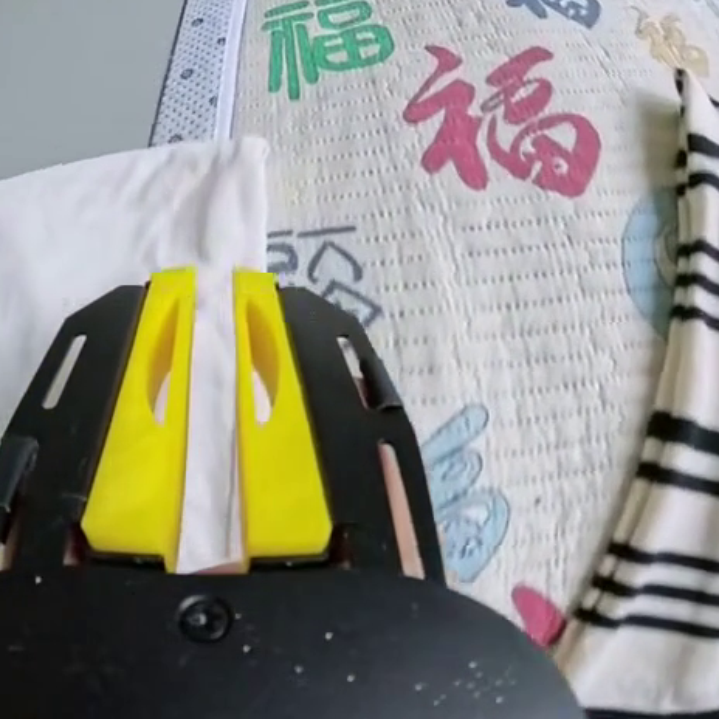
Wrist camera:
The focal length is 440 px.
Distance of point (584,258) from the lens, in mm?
approximately 217 mm
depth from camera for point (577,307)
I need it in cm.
approximately 21.5 cm
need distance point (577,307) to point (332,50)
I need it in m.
approximately 0.221 m
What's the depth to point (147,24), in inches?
approximately 10.3 in
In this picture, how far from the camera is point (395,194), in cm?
approximately 22.8 cm
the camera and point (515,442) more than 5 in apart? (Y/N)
Y
